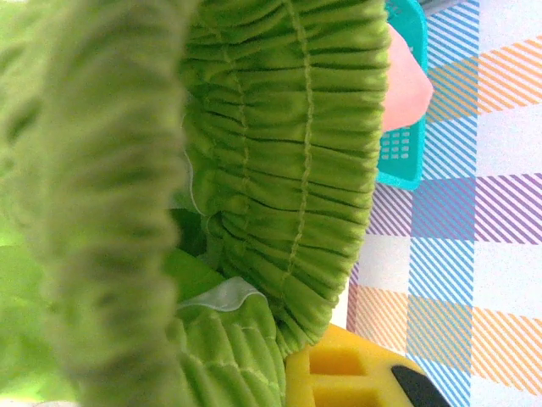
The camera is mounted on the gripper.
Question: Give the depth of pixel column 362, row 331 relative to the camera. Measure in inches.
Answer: 21.8 in.

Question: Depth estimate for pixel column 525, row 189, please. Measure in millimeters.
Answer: 412 mm.

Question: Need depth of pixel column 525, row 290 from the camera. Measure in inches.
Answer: 15.8 in.

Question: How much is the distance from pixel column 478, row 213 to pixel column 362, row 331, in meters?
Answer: 0.260 m.

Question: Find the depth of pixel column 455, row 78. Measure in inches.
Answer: 19.2 in.

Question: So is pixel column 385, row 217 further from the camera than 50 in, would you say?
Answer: No.

